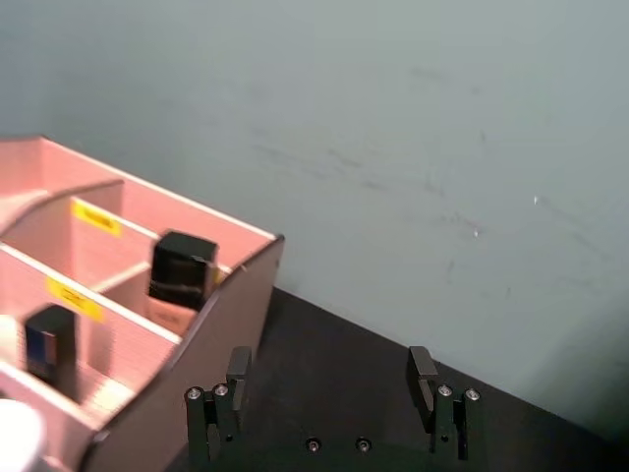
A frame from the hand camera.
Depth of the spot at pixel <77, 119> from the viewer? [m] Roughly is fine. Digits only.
0.55
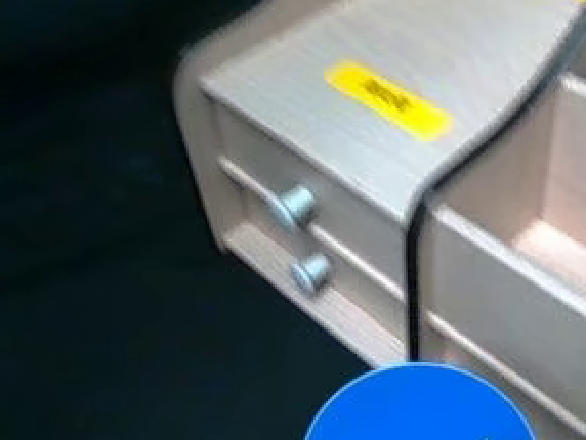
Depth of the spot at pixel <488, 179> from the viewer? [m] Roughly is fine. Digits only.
0.23
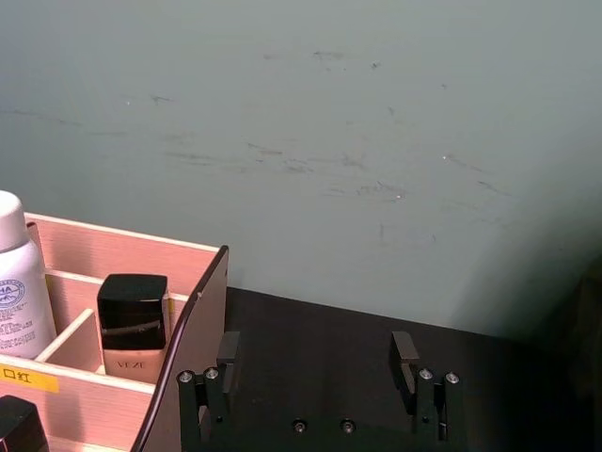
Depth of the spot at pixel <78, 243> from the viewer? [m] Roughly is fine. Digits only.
0.31
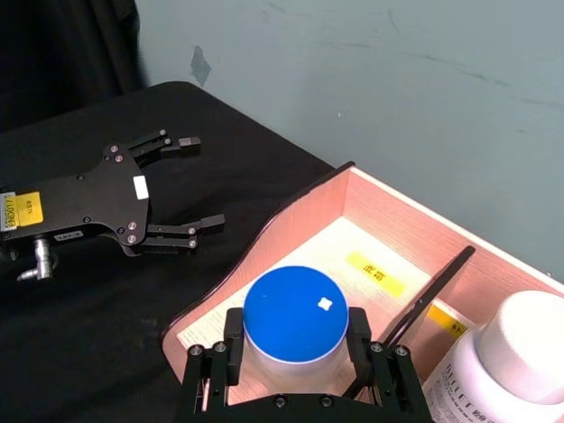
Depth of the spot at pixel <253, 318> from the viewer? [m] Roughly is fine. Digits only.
0.15
